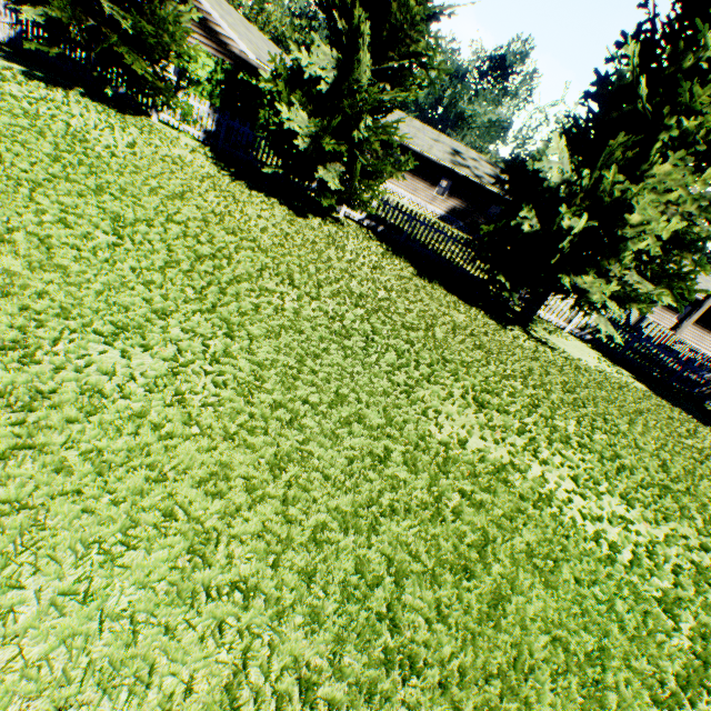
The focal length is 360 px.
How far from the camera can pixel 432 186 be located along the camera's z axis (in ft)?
104

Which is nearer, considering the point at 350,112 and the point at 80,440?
the point at 80,440

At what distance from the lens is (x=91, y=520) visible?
6.62ft

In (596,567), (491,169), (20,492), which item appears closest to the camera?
(20,492)

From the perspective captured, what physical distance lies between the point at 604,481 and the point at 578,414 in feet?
6.39

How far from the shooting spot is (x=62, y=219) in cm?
439

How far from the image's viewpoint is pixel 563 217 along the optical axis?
8.40m

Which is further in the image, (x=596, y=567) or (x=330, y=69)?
(x=330, y=69)

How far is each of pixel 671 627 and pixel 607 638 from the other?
3.16 feet

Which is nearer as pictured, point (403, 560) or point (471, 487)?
point (403, 560)

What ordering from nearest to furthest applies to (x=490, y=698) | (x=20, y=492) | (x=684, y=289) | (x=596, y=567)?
(x=20, y=492) < (x=490, y=698) < (x=596, y=567) < (x=684, y=289)

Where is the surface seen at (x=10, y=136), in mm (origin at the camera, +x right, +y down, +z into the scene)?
(-5720, -3638, 5895)

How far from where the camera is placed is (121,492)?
222cm

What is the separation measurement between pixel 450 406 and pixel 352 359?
5.10 feet

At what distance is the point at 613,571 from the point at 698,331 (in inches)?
1531

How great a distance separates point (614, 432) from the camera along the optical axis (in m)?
6.94

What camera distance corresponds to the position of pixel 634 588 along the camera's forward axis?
357 cm

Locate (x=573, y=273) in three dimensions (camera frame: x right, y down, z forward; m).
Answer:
(5.57, -2.08, 9.07)

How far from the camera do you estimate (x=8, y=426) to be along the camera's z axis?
223 cm

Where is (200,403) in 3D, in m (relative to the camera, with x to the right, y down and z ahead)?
(-1.35, 0.42, 3.10)

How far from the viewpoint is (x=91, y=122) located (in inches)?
349

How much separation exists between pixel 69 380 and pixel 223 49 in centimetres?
2138

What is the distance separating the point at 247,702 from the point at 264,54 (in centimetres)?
2647
